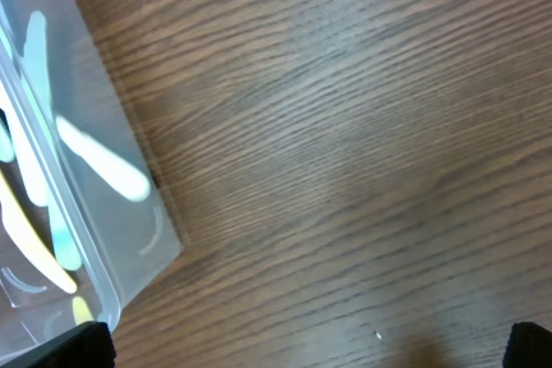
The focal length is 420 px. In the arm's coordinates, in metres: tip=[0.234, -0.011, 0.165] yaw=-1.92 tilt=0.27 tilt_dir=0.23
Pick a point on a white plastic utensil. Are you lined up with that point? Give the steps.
White plastic utensil: at (27, 240)
Going straight down, the gripper lands at: (345, 192)
Offset right in the picture ≈ -0.231 m
Offset up in the picture ≈ -0.044 m
Picture right, in the arm's axes = (cos(yaw), sin(yaw)) = (cos(-1.92), sin(-1.92)) = (-0.342, -0.940)
Picture up, in the arm's axes = (-sin(yaw), cos(yaw)) = (0.940, -0.342)
Move = offset right · picture right + offset up · picture up = -0.231 · (-0.342, -0.940) + (-0.044) · (0.940, -0.342) = (0.038, 0.232) m
Target = tip + move = (0.234, -0.011) + (0.038, 0.232) = (0.272, 0.221) m
Distance to move = √(0.038² + 0.232²) = 0.235 m
Lined up (within 0.02 m)? 0.235 ≥ 0.02, so no
